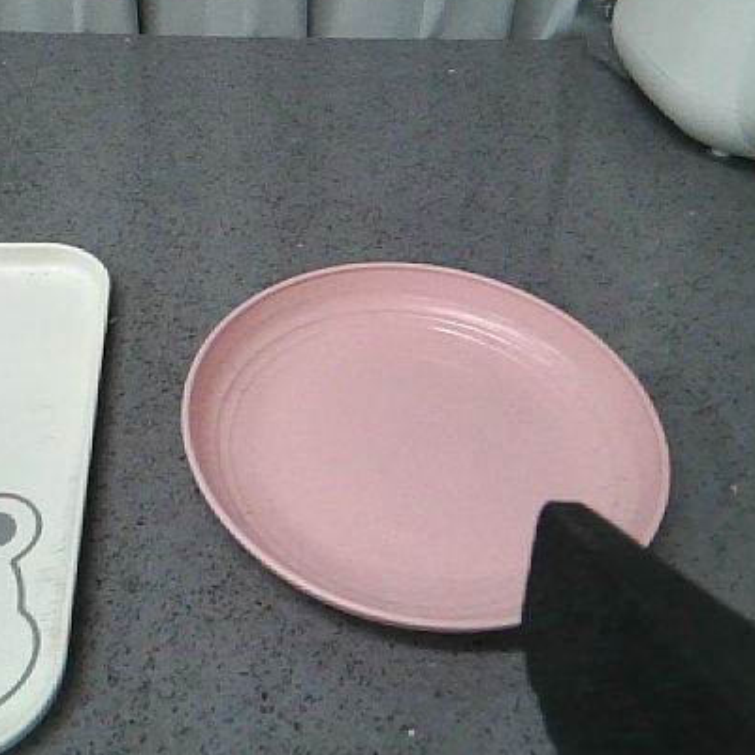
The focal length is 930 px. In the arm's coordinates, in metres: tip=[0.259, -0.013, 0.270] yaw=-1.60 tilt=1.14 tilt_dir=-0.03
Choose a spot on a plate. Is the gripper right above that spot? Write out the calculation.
Plate: pixel (388, 418)
Where the gripper would land: below the picture
Error right in the picture ≈ 0.063 m
Error up in the picture ≈ 0.201 m
Picture right, in the arm's axes = (cos(yaw), sin(yaw)) = (cos(-1.60), sin(-1.60)) = (-0.029, -1.000)
Picture up, in the arm's axes = (-sin(yaw), cos(yaw)) = (1.000, -0.029)
Move = error right · picture right + error up · picture up = 0.063 · (-0.029, -1.000) + 0.201 · (1.000, -0.029) = (0.199, -0.069) m
Target = tip + move = (0.259, -0.013) + (0.199, -0.069) = (0.458, -0.082) m
Distance to move = √(0.199² + (-0.069)²) = 0.211 m
Lined up (within 0.02 m)? 0.211 ≥ 0.02, so no
